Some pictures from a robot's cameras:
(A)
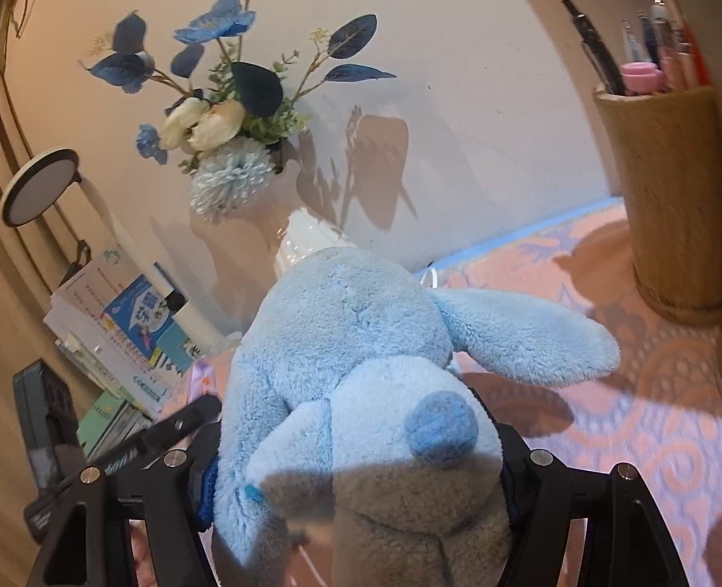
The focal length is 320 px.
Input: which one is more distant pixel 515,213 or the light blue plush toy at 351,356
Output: Pixel 515,213.
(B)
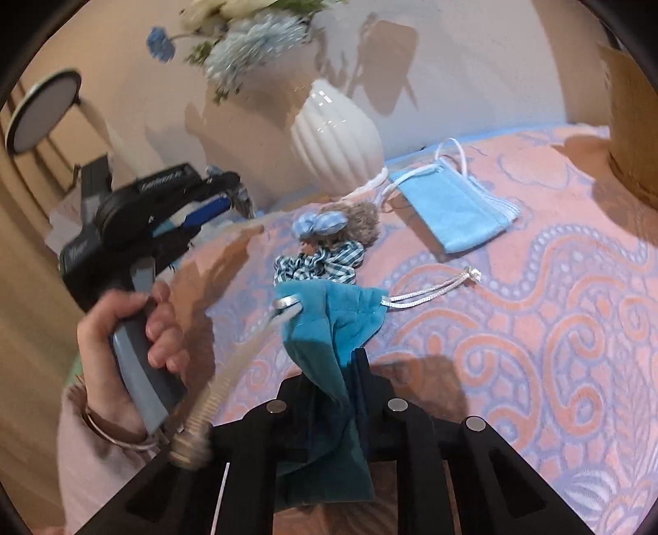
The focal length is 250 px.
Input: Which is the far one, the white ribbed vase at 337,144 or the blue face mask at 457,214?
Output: The white ribbed vase.
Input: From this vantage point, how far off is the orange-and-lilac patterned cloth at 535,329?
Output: 91mm.
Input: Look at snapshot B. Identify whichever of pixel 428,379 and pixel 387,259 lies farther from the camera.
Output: Pixel 387,259.
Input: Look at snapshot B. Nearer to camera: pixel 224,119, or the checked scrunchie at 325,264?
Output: The checked scrunchie at 325,264.
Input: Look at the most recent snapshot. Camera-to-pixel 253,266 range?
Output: 260mm.
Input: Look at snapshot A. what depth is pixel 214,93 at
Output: 230mm.
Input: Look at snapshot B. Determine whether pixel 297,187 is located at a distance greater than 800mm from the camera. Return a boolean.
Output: False
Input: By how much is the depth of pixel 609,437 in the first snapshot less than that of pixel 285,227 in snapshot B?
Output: 175mm.
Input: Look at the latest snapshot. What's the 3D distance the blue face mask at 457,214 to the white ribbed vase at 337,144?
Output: 127mm.
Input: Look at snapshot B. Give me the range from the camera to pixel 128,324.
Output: 130mm.
